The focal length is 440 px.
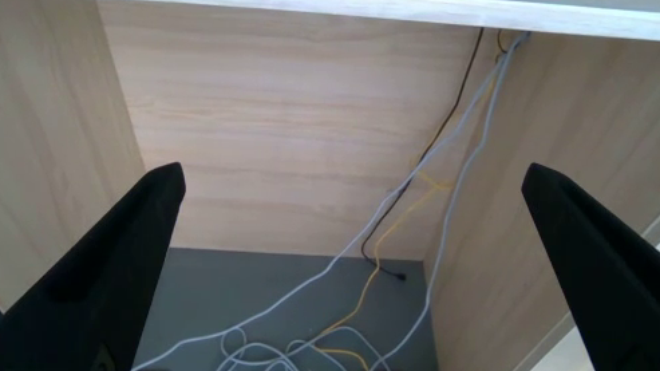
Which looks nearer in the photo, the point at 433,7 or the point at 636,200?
the point at 433,7

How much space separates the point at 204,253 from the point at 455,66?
887mm

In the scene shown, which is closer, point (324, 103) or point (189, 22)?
point (189, 22)

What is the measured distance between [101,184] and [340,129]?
0.515 m

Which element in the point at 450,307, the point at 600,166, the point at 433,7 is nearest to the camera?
the point at 433,7

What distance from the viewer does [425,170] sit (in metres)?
1.100

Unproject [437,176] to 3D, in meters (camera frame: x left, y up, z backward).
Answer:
(-0.268, 0.022, -1.109)

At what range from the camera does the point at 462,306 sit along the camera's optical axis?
103.8 centimetres

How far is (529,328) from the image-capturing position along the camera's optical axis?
0.753 meters

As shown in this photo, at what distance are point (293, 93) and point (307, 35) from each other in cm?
13.4

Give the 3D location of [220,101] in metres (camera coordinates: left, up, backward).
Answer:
(0.236, 0.182, -0.970)

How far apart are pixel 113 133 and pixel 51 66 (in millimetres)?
232

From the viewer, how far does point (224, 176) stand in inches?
44.30

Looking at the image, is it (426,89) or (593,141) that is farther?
(426,89)

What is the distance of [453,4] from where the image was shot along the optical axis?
8.86 inches

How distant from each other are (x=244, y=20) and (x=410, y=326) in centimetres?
88.6

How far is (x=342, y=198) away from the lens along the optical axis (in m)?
1.184

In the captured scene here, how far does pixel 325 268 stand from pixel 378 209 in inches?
10.17

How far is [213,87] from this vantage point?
945 mm

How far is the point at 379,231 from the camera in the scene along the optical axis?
1271 millimetres

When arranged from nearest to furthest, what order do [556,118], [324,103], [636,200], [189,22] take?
[636,200]
[556,118]
[189,22]
[324,103]

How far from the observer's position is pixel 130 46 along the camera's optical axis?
877 mm

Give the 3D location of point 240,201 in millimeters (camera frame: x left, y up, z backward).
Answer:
(236, -44, -1192)
